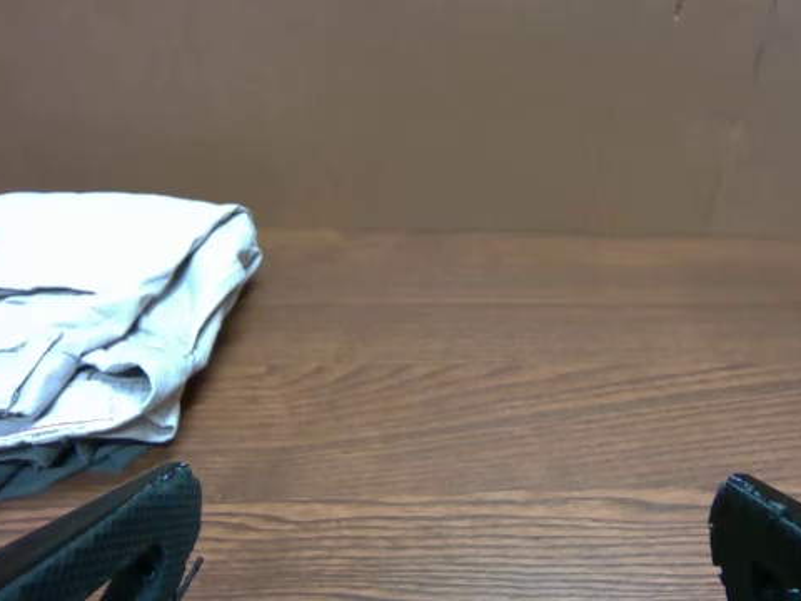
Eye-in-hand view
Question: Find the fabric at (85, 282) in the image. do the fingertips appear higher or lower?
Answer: lower

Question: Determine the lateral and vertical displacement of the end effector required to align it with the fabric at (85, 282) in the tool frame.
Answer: left by 24.5 cm, down by 7.2 cm

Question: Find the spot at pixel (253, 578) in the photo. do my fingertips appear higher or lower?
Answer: higher

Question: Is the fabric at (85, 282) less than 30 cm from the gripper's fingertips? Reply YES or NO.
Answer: NO

